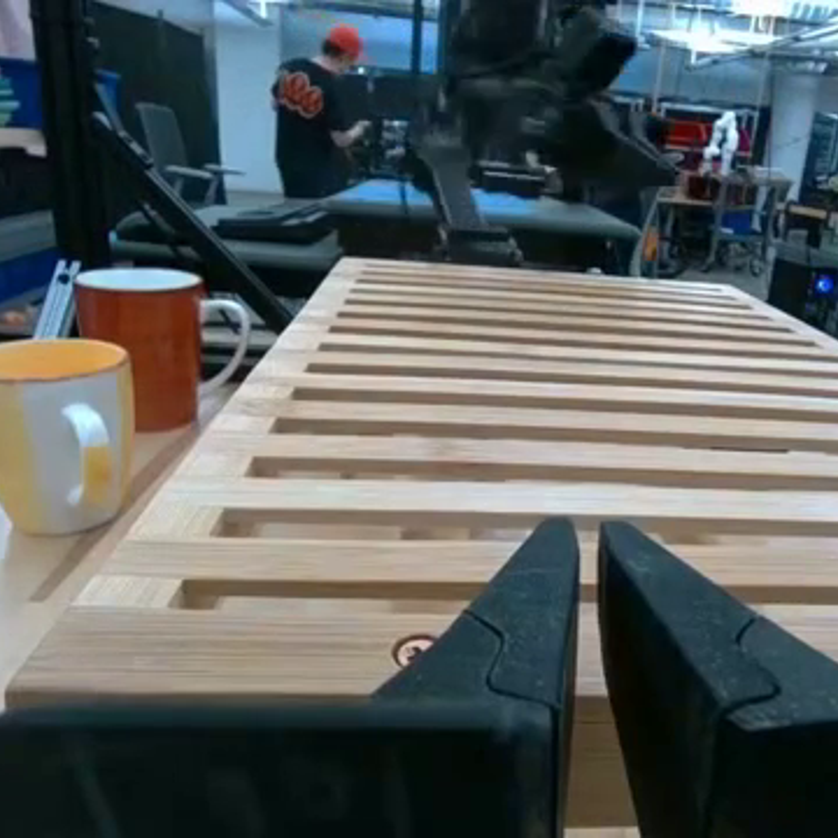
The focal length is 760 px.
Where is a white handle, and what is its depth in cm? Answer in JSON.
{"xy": [96, 455], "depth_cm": 43.6}
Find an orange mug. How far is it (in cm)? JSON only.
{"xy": [143, 306], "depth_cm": 57.4}
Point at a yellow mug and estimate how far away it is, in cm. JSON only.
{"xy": [50, 394], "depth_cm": 41.7}
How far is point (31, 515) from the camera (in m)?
0.435
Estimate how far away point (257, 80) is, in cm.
418.0
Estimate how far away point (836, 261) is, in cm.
477.6
